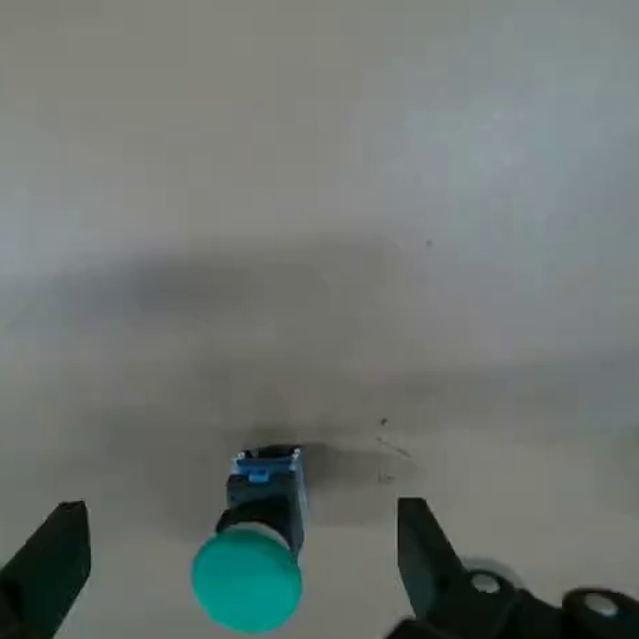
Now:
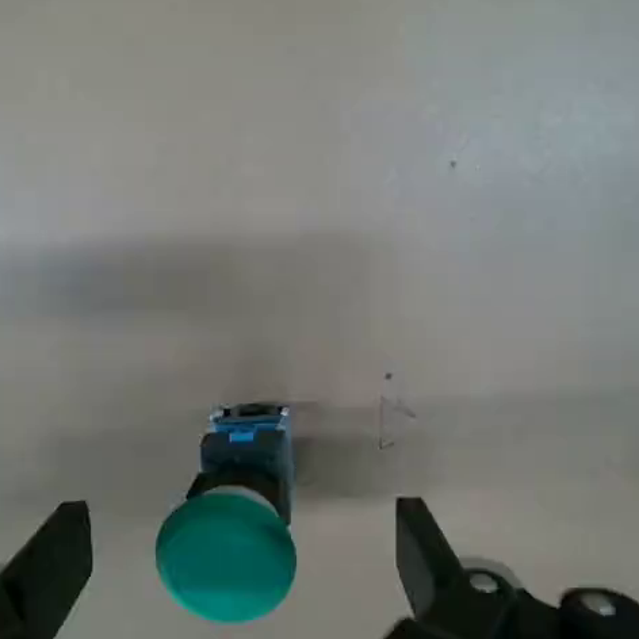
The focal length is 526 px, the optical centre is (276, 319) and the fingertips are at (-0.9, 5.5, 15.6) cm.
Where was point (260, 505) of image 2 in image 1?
[274, 539]
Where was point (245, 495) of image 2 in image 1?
[261, 531]
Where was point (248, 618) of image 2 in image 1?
[262, 630]
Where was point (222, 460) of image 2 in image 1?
[243, 499]
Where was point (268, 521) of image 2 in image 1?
[279, 552]
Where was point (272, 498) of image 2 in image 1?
[285, 533]
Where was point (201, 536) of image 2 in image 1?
[226, 564]
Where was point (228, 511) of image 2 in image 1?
[247, 544]
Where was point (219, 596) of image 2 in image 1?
[241, 612]
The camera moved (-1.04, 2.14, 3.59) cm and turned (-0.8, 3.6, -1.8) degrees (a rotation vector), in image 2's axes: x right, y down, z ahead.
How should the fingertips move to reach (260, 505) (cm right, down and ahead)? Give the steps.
Match in image 1: (274, 539)
Lens distortion: small
Corrected for the turn = (274, 539) rotated by (0.8, -3.6, 1.8) degrees = (234, 530)
Shift in x = 234 - 260 = -26 px
Pixels from centre = 234 - 276 = -42 px
Depth = (focal length * move right - pixels from centre * move ahead) / shift = (526 * (-1.04) - (-42) * 3.59) / (-26) = (-547.04 - (-150.78)) / (-26) = -396.26 / (-26) = 15.2 cm
Right of the camera = (x - centre x) * depth / focal length = (260 - 276) * 15.2 / 526 = -0.5 cm
Down from the camera = (y - centre y) * depth / focal length = (505 - 319) * 15.2 / 526 = 5.4 cm
Offset = (right, down, depth) - fingertips = (-0.5, 5.4, 15.2) - (-0.9, 5.5, 15.6) = (0.4, -0.1, -0.4) cm
Would closing now pinch that exact spot? yes
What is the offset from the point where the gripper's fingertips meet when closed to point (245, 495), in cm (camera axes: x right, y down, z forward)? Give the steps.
Match in image 1: (261, 531)
Lens distortion: small, but the parallax is too slight for a reliable depth
Depth by eye: about 14.4 cm
Right of the camera = (x - centre x) * depth / focal length = (245 - 276) * 14.4 / 526 = -0.8 cm
Down from the camera = (y - centre y) * depth / focal length = (495 - 319) * 14.4 / 526 = 4.8 cm
Offset = (right, down, depth) - fingertips = (-0.8, 4.8, 14.4) - (-0.9, 5.5, 15.6) = (0.1, -0.7, -1.2) cm
Would closing now pinch that exact spot? yes
